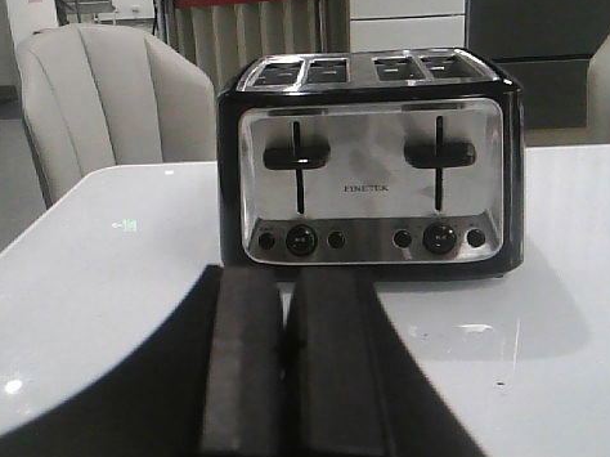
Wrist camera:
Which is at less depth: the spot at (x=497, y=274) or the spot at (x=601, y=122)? spot at (x=497, y=274)
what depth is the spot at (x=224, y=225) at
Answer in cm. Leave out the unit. 55.6
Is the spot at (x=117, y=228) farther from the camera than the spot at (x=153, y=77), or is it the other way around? spot at (x=153, y=77)
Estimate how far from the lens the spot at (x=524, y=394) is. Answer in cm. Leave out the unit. 42.1
